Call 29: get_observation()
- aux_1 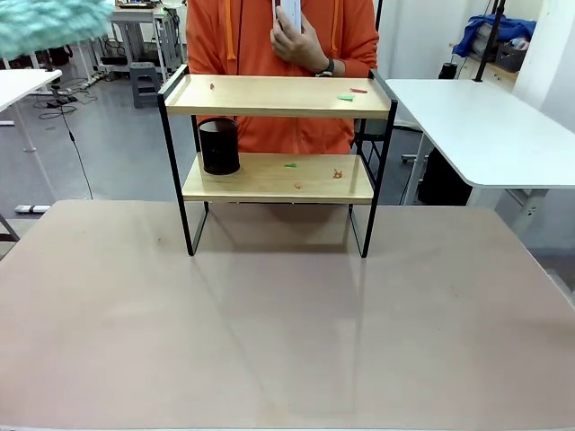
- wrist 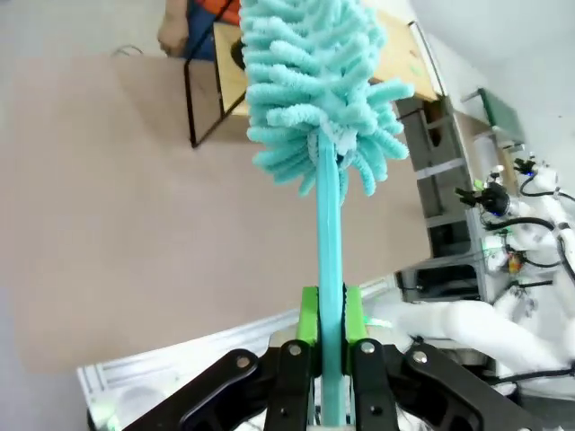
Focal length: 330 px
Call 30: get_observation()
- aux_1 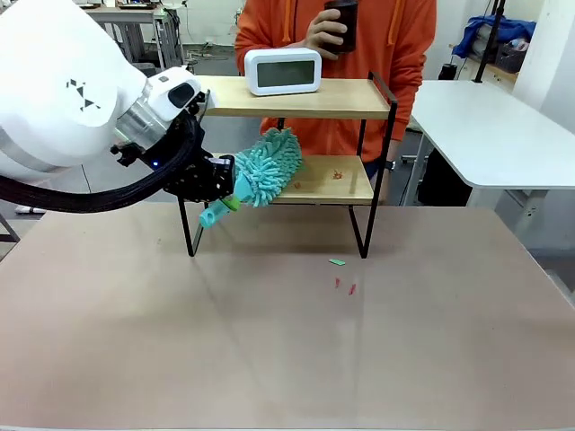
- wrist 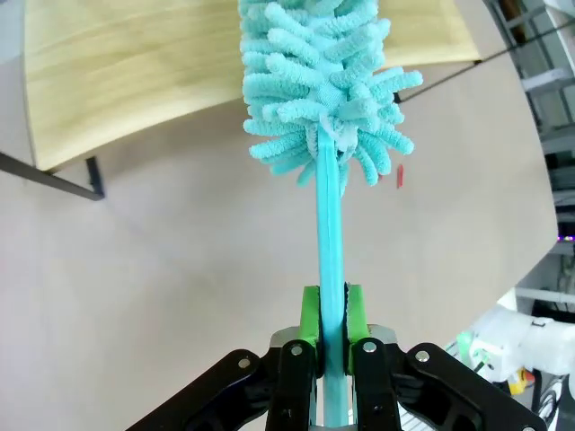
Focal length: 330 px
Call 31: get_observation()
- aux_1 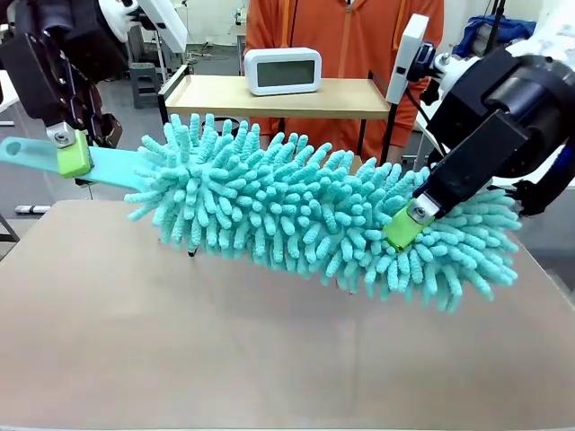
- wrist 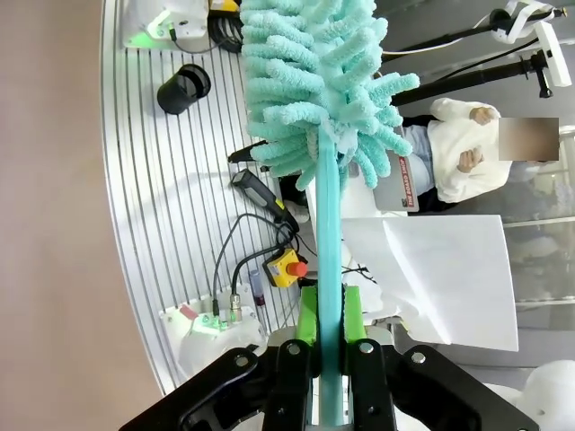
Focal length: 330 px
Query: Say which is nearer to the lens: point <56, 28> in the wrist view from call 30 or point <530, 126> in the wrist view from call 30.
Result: point <56, 28> in the wrist view from call 30
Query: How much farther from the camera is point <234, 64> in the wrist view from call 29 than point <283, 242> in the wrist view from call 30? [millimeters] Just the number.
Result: 167
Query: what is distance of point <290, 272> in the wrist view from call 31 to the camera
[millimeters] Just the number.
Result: 803
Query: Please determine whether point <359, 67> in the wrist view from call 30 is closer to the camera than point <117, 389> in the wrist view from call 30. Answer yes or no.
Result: Yes
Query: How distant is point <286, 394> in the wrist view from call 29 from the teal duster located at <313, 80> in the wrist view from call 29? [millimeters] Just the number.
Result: 121
